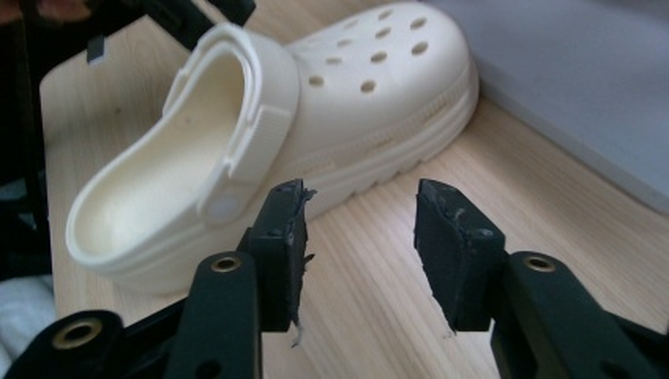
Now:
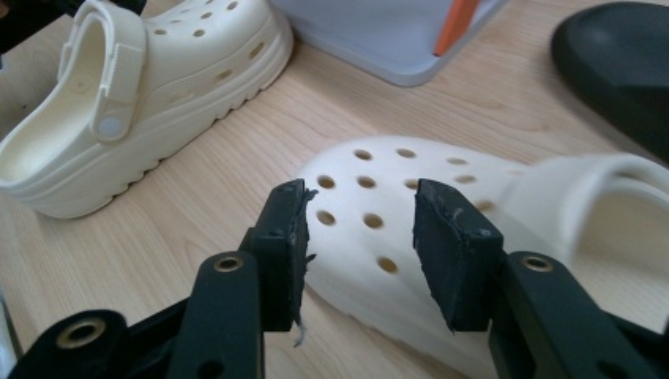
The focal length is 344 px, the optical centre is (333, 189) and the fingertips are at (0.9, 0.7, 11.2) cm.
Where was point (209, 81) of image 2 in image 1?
[361, 150]
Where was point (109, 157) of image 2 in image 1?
[211, 239]
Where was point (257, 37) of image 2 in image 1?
[442, 97]
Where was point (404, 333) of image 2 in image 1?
out of view
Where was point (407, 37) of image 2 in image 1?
out of view
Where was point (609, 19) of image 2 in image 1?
out of view
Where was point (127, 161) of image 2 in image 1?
[229, 242]
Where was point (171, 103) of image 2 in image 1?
[305, 174]
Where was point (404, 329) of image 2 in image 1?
out of view
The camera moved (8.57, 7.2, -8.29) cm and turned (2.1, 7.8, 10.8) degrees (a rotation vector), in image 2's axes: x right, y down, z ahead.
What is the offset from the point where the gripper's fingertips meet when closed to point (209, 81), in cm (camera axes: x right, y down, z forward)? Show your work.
Match in image 1: (361, 150)
Lens distortion: small
Without the rotation = (361, 150) rotated by (-2.1, -7.8, -10.8) degrees = (308, 163)
Shift in x = 308 - 209 = 99 px
Pixels from centre = 308 - 333 = -25 px
Depth = (focal length * move right - pixels from centre * move ahead) / shift = (344 * 8.57 - (-25) * (-8.29)) / 99 = (2948.08 - 207.25) / 99 = 2740.83 / 99 = 27.7 cm
Right of the camera = (x - centre x) * depth / focal length = (209 - 333) * 27.7 / 344 = -10.0 cm
Down from the camera = (y - centre y) * depth / focal length = (81 - 189) * 27.7 / 344 = -8.7 cm
From the fingertips = (right, down, depth) - fingertips = (-10.0, -8.7, 27.7) - (0.9, 0.7, 11.2) = (-10.9, -9.4, 16.5) cm
Is that point where the fingertips would close? no
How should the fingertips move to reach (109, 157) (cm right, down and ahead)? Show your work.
Match in image 1: (211, 239)
Lens distortion: small
Without the rotation = (211, 239) rotated by (-2.1, -7.8, -10.8) degrees = (168, 283)
Shift in y = 283 - 157 = 126 px
Pixels from centre = 283 - 189 = 94 px
Depth = (focal length * move down - pixels from centre * move ahead) / shift = (344 * 7.2 - 94 * (-8.29)) / 126 = (2476.8 - (-779.26)) / 126 = 3256.06 / 126 = 25.8 cm
Right of the camera = (x - centre x) * depth / focal length = (109 - 333) * 25.8 / 344 = -16.8 cm
Down from the camera = (y - centre y) * depth / focal length = (157 - 189) * 25.8 / 344 = -2.4 cm
From the fingertips = (right, down, depth) - fingertips = (-16.8, -2.4, 25.8) - (0.9, 0.7, 11.2) = (-17.7, -3.1, 14.6) cm
Is that point where the fingertips would close? no
